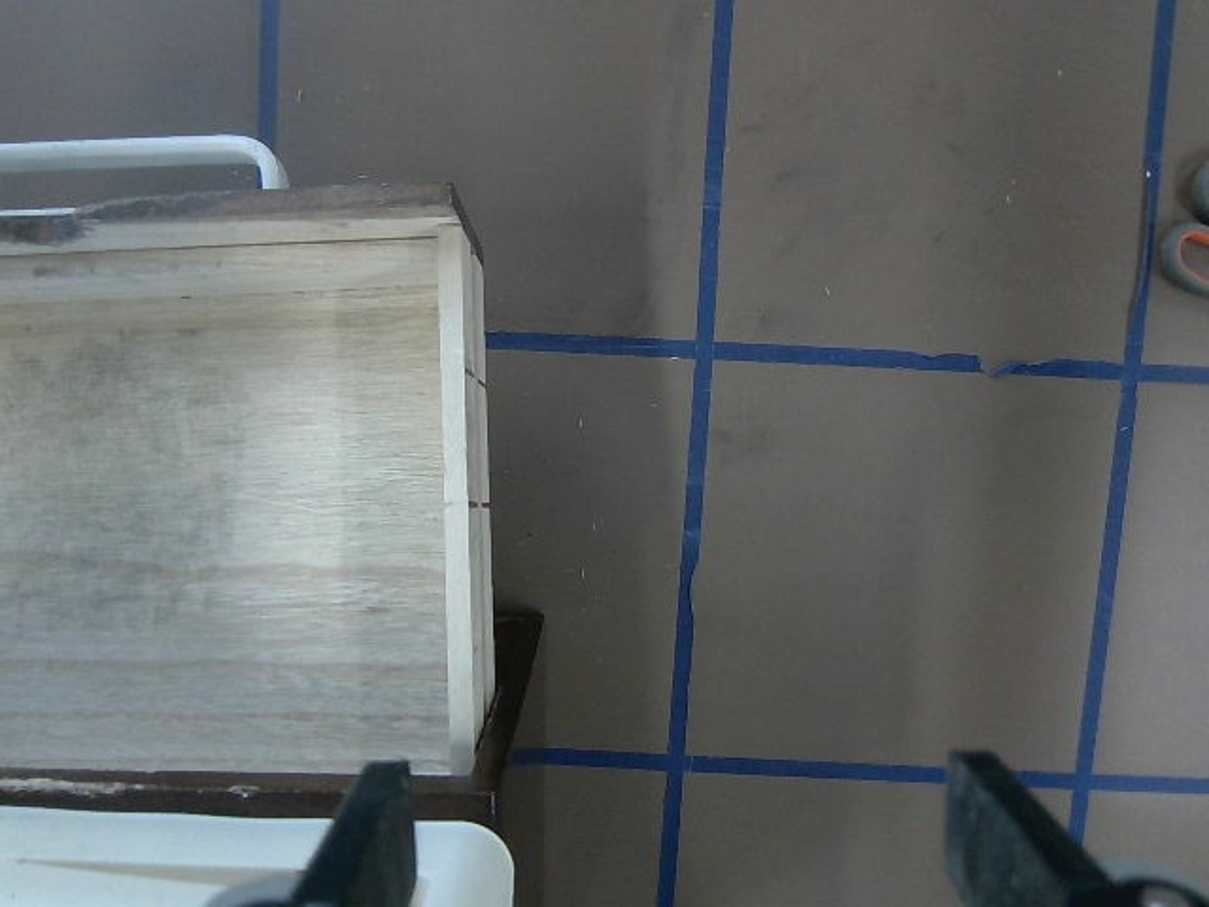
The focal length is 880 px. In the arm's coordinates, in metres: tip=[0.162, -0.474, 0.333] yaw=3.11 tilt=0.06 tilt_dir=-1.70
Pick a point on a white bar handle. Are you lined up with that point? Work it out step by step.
White bar handle: pixel (174, 150)
Going straight down, the gripper lands at: (632, 533)
Gap right in the picture: about -0.184 m
Gap up in the picture: about 0.176 m
Picture right, in the arm's axes = (cos(yaw), sin(yaw)) = (cos(3.11), sin(3.11)) = (-1.000, 0.032)
Picture up, in the arm's axes = (-sin(yaw), cos(yaw)) = (-0.032, -1.000)
Move = gap right * picture right + gap up * picture up = -0.184 * (-1.000, 0.032) + 0.176 * (-0.032, -1.000) = (0.178, -0.182) m
New position = tip + move = (0.162, -0.474) + (0.178, -0.182) = (0.340, -0.656) m
Distance to move = sqrt(0.178^2 + (-0.182)^2) = 0.255 m
Lined up (within 0.02 m)? 0.255 >= 0.02, so no
